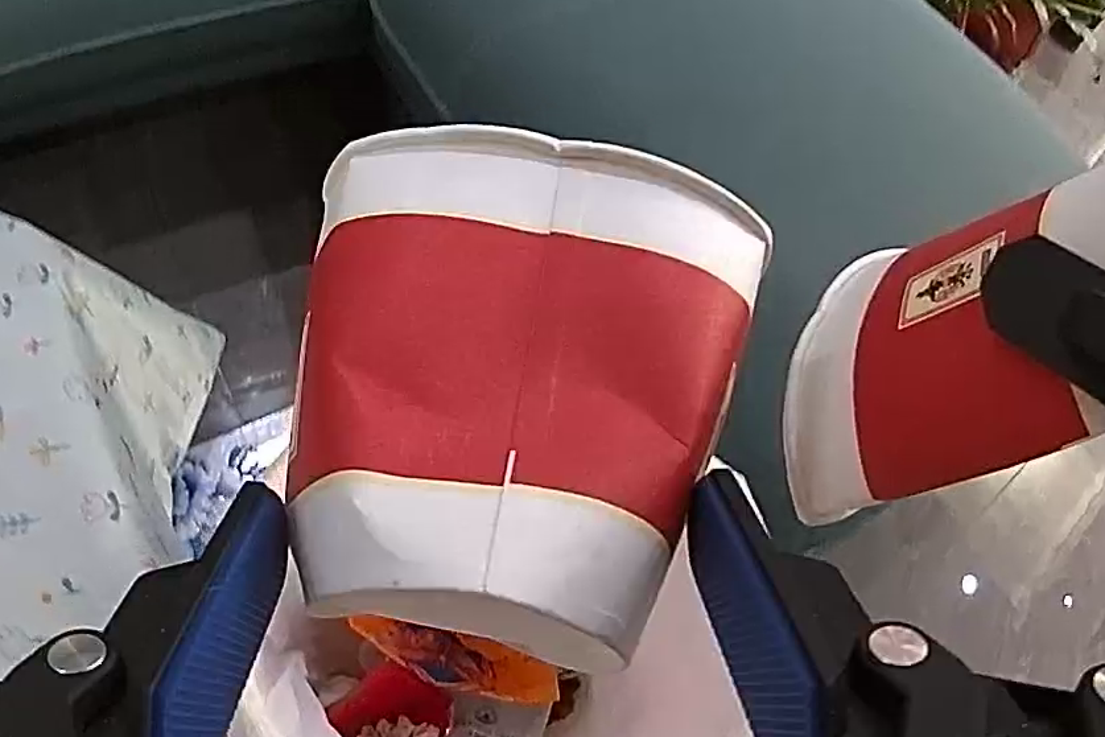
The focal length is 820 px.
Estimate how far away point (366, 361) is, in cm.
11.7
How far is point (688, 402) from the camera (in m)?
0.119
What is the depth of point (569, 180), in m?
0.136
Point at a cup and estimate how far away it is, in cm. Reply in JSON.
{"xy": [526, 328], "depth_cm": 12.1}
